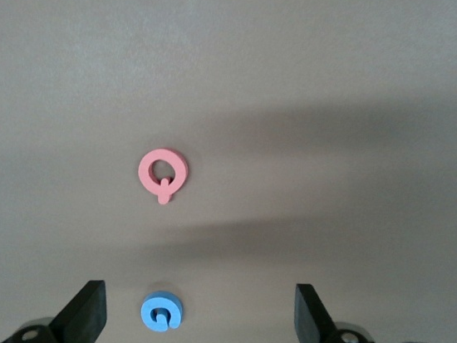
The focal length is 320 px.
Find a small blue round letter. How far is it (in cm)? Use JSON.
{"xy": [160, 313], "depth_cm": 25.2}
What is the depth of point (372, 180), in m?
0.221
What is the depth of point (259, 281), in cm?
24.6
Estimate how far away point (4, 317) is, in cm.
26.7
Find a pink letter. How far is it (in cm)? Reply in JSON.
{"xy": [164, 173], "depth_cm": 22.7}
